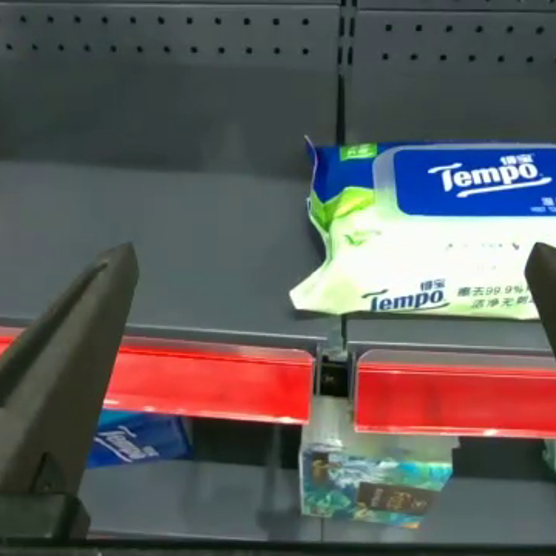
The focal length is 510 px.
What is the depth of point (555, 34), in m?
0.423
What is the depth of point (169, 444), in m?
0.607
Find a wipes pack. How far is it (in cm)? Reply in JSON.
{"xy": [434, 213], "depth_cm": 25.0}
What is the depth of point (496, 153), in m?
0.281
